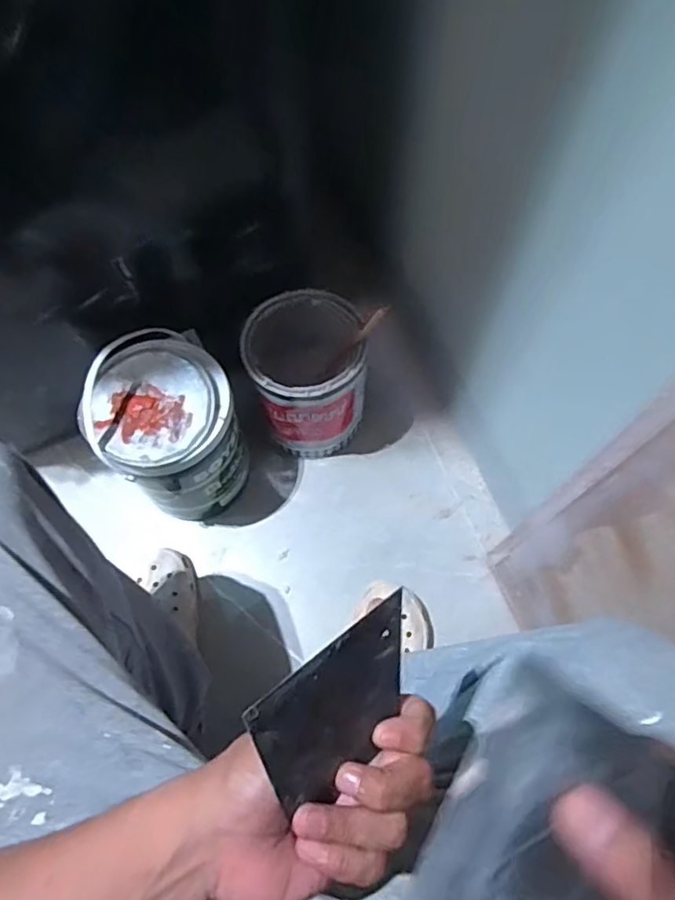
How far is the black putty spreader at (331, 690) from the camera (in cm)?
28.5
